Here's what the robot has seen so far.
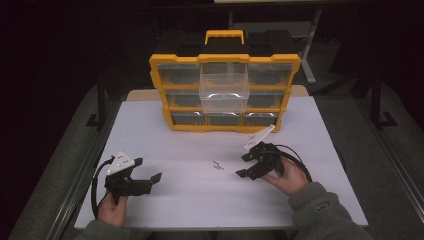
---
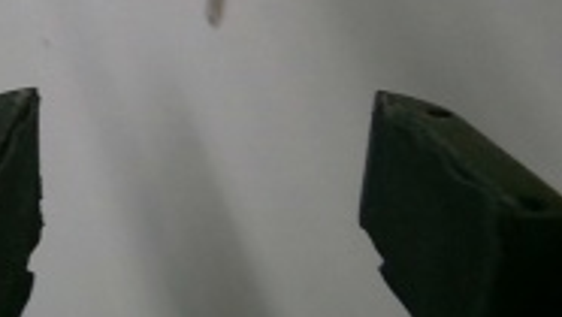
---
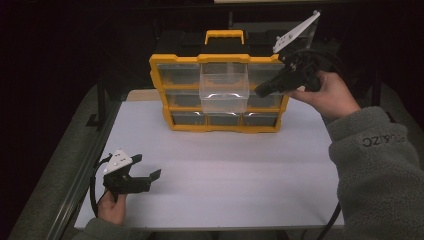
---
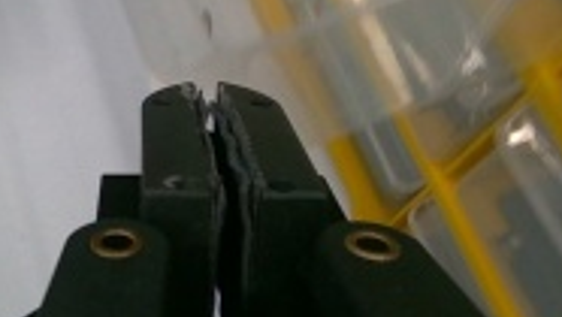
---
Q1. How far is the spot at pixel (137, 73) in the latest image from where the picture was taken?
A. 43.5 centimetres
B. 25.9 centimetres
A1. A

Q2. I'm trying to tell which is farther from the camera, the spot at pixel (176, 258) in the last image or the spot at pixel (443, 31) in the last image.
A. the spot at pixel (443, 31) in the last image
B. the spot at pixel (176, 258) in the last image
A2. A

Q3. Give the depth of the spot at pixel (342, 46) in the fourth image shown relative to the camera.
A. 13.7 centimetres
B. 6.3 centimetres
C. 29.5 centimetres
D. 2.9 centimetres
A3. A

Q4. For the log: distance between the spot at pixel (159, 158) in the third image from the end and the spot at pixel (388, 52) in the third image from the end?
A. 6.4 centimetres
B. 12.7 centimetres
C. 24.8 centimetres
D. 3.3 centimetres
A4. A

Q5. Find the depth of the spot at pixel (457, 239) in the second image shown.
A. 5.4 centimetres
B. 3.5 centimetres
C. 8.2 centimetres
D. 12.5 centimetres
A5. C

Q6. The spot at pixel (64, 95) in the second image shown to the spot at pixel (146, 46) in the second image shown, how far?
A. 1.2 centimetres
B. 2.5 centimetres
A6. B

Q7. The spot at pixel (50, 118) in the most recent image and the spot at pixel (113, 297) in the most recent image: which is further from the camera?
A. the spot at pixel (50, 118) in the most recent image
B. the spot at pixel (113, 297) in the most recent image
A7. A

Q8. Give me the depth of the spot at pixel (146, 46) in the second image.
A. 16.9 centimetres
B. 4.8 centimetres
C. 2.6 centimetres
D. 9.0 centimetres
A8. A

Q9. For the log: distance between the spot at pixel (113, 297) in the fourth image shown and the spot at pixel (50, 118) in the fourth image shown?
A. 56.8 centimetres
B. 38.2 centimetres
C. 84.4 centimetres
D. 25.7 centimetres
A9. B

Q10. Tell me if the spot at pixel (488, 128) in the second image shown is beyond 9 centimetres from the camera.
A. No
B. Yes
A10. B

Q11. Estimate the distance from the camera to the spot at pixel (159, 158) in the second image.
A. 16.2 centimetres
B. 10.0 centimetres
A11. A

